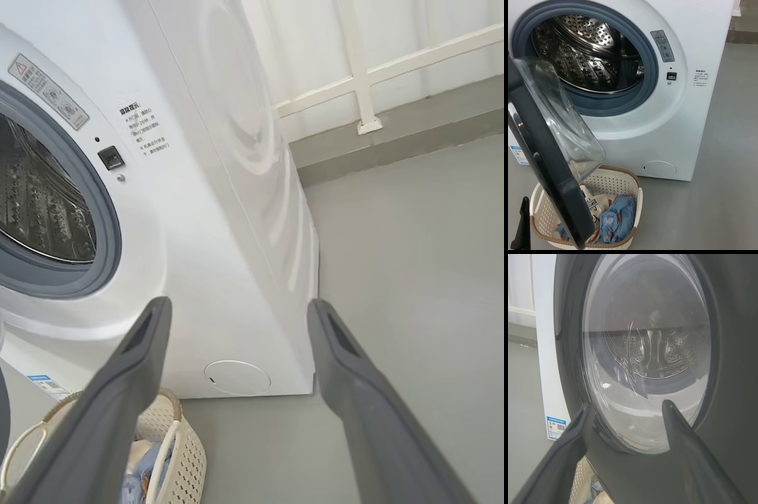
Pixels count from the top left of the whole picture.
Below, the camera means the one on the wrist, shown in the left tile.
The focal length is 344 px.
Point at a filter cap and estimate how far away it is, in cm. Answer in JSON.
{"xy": [237, 378], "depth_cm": 53.4}
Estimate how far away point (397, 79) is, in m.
1.034
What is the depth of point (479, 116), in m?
0.872
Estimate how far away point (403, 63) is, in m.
0.905
